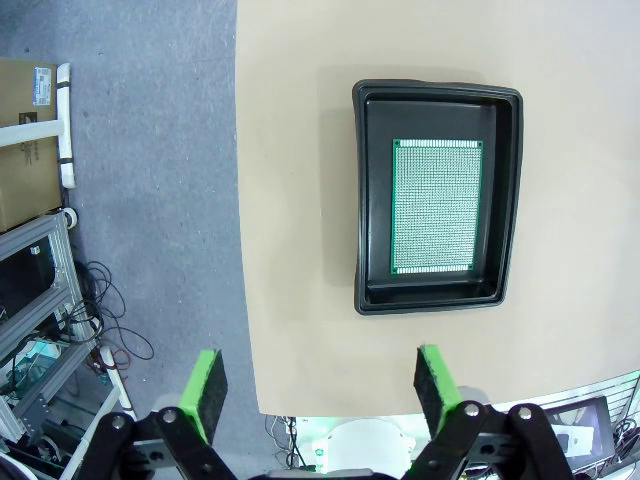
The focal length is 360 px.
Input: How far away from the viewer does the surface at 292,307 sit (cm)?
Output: 33.5
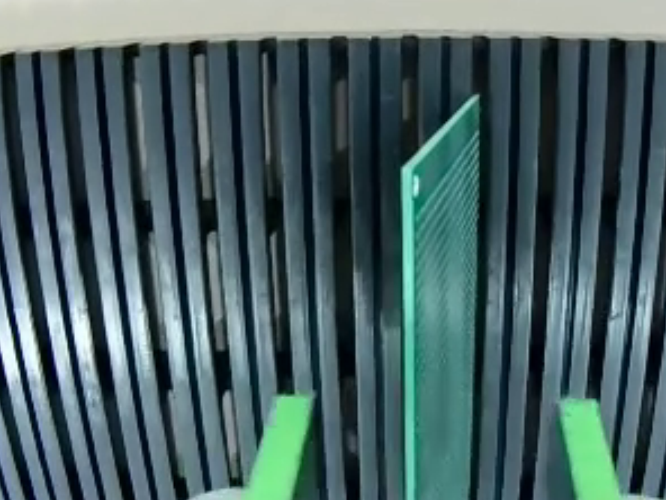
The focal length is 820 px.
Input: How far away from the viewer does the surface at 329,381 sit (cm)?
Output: 20.2
